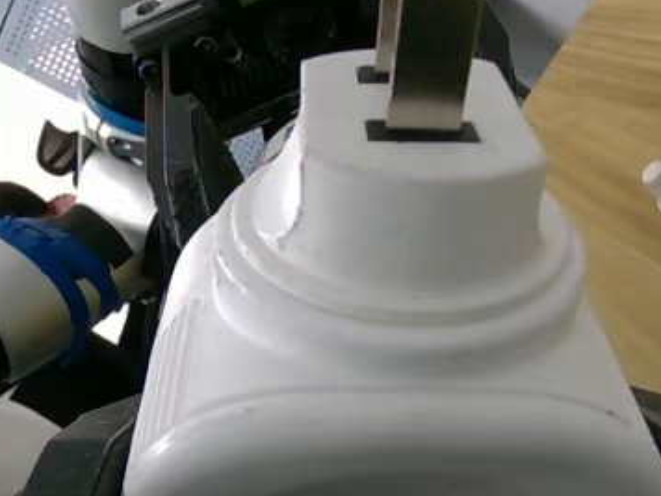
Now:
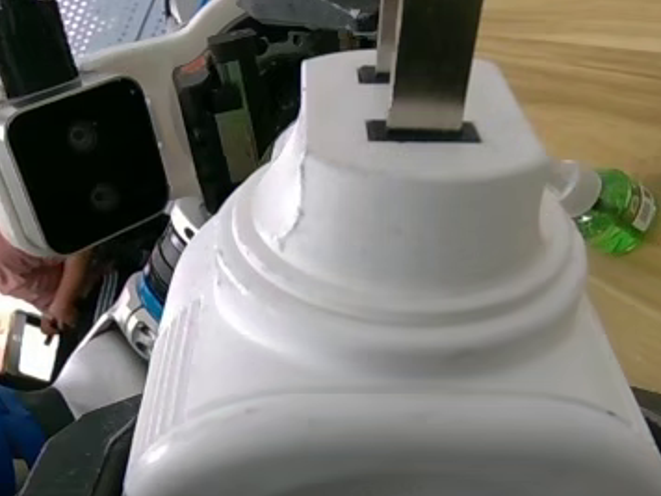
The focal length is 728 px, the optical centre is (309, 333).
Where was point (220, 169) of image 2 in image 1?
hidden
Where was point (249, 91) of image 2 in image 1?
hidden
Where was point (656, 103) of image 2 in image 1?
out of view
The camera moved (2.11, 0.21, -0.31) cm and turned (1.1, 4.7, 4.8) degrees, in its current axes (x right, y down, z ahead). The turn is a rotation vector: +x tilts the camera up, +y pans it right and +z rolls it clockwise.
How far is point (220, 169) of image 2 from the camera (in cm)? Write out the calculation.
Same point in image 1: hidden, so can't triangulate
Estimated depth ≈ 21.3 cm
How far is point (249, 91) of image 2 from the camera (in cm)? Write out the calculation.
Same point in image 1: hidden, so can't triangulate
Estimated depth ≈ 20.5 cm
